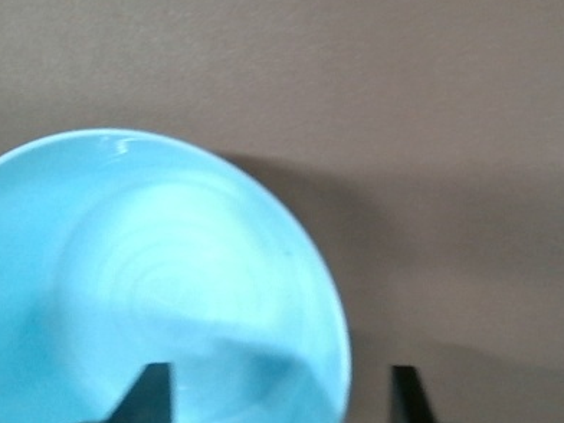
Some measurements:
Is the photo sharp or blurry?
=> The photo is somewhat blurry, with soft edges and little fine detail.
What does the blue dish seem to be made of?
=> Smooth, shiny plastic
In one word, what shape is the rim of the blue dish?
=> Round
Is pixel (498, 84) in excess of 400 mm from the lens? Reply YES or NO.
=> NO
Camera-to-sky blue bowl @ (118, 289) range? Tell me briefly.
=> Around 187 mm.
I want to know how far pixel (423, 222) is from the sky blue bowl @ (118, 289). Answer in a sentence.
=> My estimate is 102 mm.
